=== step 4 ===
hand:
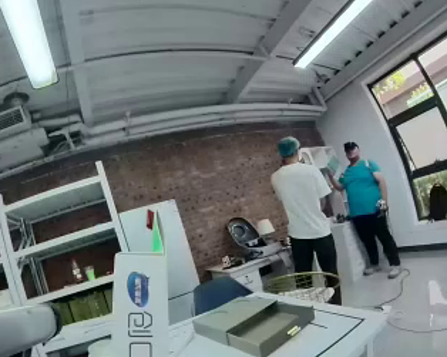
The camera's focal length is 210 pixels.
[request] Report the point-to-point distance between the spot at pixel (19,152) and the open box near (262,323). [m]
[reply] 2.65 metres
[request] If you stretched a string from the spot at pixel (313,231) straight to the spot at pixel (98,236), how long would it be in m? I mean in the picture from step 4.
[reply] 2.05 metres
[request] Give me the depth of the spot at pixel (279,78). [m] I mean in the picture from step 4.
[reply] 3.51 metres
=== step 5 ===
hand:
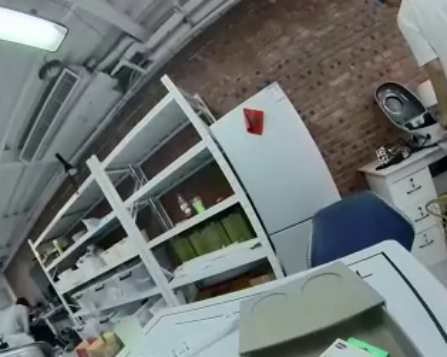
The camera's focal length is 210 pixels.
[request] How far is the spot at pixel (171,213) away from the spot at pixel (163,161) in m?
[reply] 0.60 metres
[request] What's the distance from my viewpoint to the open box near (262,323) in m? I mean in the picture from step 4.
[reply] 0.61 metres
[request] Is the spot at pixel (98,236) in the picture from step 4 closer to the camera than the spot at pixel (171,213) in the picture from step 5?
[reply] yes
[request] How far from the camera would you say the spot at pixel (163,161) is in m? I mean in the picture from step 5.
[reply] 2.40 metres
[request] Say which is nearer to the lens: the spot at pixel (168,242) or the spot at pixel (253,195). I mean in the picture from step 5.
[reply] the spot at pixel (253,195)
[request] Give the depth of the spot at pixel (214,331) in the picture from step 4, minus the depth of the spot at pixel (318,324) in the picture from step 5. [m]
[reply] 0.26 metres
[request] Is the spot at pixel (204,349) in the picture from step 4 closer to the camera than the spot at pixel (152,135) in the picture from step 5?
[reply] yes
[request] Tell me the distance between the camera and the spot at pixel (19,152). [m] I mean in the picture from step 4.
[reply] 1.71 metres
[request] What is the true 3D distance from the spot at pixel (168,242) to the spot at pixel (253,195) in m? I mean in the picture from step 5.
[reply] 1.24 metres
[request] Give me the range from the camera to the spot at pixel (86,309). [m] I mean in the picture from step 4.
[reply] 1.40 metres
